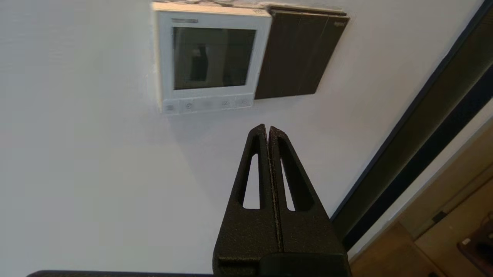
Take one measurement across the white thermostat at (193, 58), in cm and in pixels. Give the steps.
Physical size ≈ 8.6 cm
Edge pixels: (156, 57), (262, 62)
Size in the image = sqrt((262 - 156)^2 + (62 - 57)^2) = 106 px
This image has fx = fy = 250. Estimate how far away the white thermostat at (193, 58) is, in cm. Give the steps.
Depth = focal length * physical size / size in the image = 250 * 8.6 / 106 = 20.3 cm
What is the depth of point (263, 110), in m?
0.28
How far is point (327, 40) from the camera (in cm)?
23.7
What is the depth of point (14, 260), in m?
0.27
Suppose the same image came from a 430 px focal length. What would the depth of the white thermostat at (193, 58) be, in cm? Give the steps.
Depth = focal length * physical size / size in the image = 430 * 8.6 / 106 = 34.9 cm
